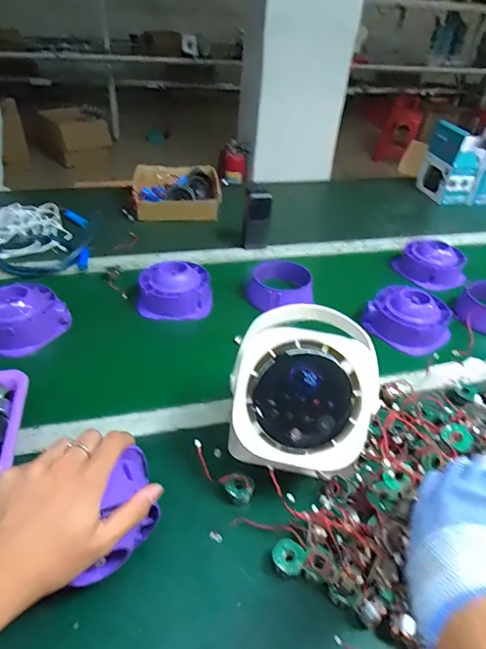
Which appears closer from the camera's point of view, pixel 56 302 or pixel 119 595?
pixel 119 595

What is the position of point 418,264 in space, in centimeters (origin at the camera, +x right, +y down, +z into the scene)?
(37.4, -12.8, 91.7)

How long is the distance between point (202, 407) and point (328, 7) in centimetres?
213.1

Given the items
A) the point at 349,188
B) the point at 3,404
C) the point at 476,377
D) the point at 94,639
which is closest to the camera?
the point at 94,639

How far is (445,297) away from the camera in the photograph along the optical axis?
90.2 centimetres

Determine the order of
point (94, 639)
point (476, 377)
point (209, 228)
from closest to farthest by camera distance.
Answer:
point (94, 639) < point (476, 377) < point (209, 228)

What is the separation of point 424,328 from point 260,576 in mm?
479

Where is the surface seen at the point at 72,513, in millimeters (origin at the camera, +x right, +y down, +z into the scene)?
(-130, 144, 328)

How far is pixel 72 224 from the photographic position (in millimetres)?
977

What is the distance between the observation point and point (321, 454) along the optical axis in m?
0.454

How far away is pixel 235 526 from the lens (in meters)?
0.477

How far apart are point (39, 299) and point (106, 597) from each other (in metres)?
0.466

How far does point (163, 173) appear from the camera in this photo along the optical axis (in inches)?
44.91

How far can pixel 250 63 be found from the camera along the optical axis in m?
2.209

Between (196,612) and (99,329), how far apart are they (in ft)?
1.785

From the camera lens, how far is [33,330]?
0.687m

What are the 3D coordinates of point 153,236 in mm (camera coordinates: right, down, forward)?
(-209, -206, 1007)

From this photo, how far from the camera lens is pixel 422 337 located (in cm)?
72.9

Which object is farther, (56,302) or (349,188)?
(349,188)

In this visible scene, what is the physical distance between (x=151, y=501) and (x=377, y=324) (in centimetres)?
51.6

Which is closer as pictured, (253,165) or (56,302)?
(56,302)

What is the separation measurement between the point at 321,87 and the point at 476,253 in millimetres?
1543

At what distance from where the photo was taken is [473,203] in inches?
48.68
